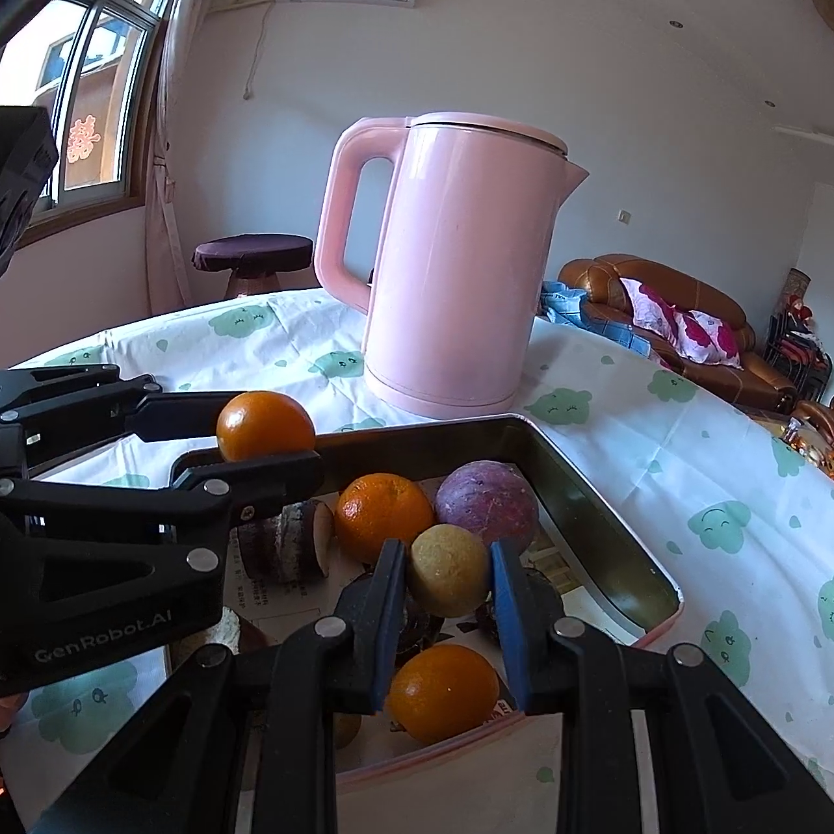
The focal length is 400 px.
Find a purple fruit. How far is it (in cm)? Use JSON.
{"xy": [485, 497], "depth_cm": 17.4}
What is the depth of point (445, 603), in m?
0.11
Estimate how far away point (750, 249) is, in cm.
250.6
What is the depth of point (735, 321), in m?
2.55
